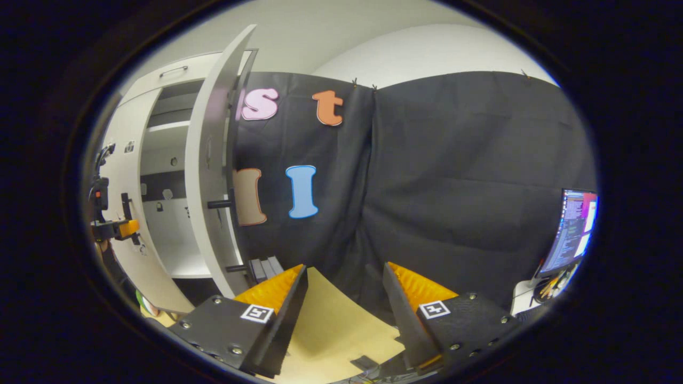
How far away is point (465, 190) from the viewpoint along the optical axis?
596 millimetres

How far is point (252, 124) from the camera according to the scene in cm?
70.3

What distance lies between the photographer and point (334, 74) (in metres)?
1.43

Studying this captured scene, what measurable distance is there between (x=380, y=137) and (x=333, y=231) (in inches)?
28.76

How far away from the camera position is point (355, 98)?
37.42 inches

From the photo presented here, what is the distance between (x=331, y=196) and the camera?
1.00 m

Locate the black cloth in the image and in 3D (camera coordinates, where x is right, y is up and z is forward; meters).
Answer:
(453, 176), at (0.495, 0.101, 0.638)

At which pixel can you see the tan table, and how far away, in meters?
(335, 325), 0.507 meters

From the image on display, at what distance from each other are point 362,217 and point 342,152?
0.50 meters

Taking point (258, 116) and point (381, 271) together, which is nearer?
point (258, 116)

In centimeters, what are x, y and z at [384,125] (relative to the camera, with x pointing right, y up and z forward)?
(25.9, 49.8, 94.6)

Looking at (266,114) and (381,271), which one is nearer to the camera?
(266,114)

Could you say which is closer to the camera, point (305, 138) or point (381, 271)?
point (305, 138)

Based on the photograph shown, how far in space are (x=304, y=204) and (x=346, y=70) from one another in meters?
1.56

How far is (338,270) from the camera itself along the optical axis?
120.5 centimetres

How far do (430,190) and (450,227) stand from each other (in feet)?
0.72

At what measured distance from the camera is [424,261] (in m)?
0.77

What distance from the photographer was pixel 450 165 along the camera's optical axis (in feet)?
2.12

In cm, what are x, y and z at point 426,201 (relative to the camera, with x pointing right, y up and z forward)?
(40.6, -2.8, 75.8)

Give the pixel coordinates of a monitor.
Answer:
(573, 229)
